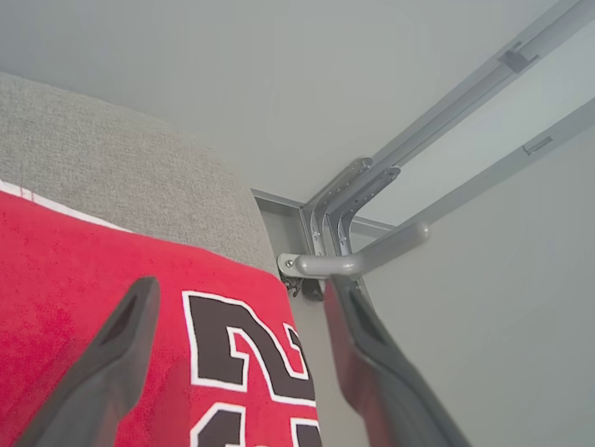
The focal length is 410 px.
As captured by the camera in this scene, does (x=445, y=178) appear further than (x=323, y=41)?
Yes

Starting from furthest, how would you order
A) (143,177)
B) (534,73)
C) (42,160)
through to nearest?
(534,73) → (143,177) → (42,160)

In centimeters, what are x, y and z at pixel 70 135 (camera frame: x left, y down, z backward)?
(13.7, -5.4, -23.3)

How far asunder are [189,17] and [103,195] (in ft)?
1.142

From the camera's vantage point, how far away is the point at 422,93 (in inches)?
26.37

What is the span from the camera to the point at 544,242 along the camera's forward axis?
0.587 m

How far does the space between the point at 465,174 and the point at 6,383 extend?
0.693 m

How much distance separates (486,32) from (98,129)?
0.541m

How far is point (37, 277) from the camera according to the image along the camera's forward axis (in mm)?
129

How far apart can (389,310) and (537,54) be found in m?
0.436

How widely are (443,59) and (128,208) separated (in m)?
0.539

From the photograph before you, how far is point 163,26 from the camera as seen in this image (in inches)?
19.11

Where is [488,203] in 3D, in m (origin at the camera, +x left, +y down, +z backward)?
(-0.275, -0.028, -0.657)

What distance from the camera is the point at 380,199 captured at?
837 millimetres

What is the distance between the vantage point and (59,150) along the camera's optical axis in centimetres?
22.0

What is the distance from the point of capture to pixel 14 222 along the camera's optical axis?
0.442 feet

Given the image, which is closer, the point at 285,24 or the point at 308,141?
the point at 285,24

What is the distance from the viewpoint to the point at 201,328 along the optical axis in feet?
0.525

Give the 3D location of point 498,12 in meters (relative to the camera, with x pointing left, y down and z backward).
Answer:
(-0.249, -0.266, -0.576)

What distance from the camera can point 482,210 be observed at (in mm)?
662

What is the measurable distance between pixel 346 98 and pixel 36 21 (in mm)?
423

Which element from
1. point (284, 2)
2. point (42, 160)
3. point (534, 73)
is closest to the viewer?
point (42, 160)

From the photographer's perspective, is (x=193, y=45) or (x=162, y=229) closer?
(x=162, y=229)
